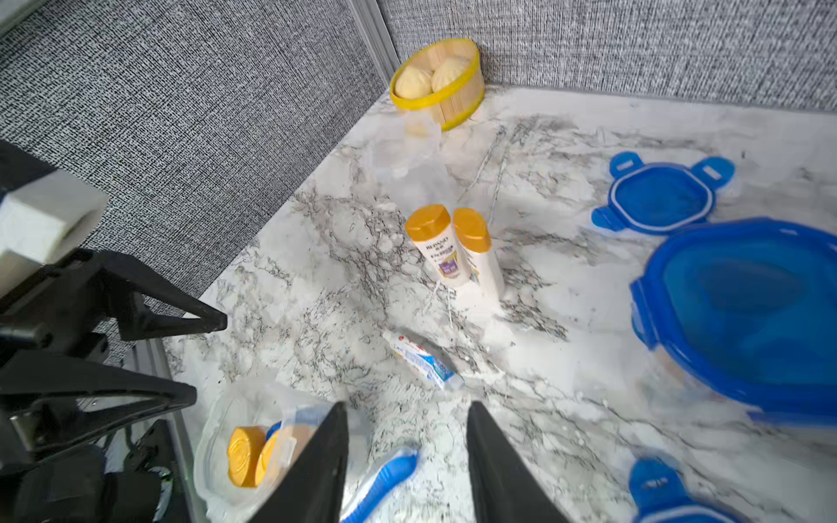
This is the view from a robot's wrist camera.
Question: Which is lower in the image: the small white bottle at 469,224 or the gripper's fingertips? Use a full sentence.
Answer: The gripper's fingertips are lower in the image.

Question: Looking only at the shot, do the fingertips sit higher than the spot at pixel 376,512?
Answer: Yes.

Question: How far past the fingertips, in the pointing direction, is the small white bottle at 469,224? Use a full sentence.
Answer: To be level with the small white bottle at 469,224, the gripper must still advance 17.1 cm.

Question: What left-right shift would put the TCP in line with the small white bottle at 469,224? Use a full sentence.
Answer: The lateral offset of the small white bottle at 469,224 from the gripper fingertips is 5.0 cm to the right.

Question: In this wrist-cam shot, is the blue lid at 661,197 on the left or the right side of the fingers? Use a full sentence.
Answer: In the photo, the blue lid at 661,197 is found to the right of the gripper.

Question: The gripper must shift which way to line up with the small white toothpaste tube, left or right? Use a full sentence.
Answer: The small white toothpaste tube is positioned to the gripper's right.

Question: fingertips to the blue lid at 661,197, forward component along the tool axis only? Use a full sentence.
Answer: Measured along the approach axis, the fingertips are short of the blue lid at 661,197 by 24.6 cm.

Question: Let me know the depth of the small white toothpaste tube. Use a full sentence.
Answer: The depth of the small white toothpaste tube is 31.9 cm.

